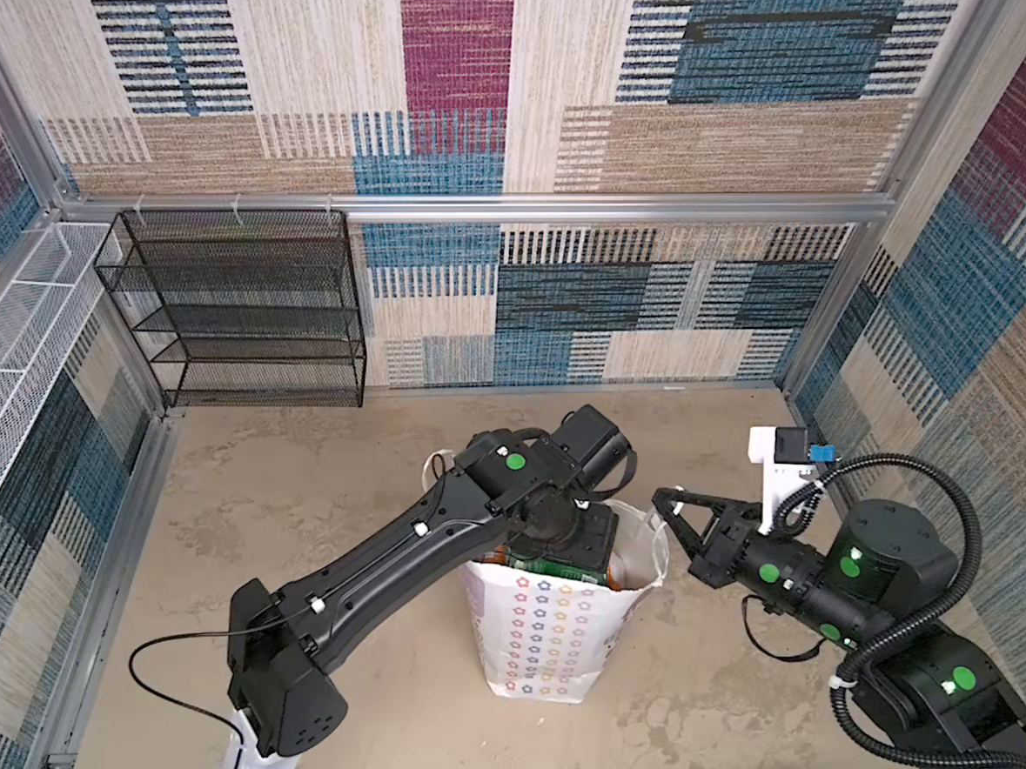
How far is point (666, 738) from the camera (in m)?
0.846
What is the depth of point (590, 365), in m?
1.261
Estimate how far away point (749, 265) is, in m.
1.102
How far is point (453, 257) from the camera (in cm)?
107.7
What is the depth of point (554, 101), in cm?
87.8
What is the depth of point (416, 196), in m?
0.975
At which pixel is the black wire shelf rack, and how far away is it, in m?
(227, 307), 1.126 m
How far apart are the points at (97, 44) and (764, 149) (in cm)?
89.0
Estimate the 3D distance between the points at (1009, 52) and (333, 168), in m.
0.852
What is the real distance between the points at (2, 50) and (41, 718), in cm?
86.1
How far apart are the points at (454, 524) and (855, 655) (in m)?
0.307
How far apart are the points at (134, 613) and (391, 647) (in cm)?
38.3
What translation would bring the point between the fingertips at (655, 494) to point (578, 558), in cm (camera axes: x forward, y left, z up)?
3.2, 6.8, -6.7
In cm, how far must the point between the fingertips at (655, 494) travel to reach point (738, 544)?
11.1
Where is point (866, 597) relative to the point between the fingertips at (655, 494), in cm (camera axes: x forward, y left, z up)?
-16.0, -10.3, -6.5
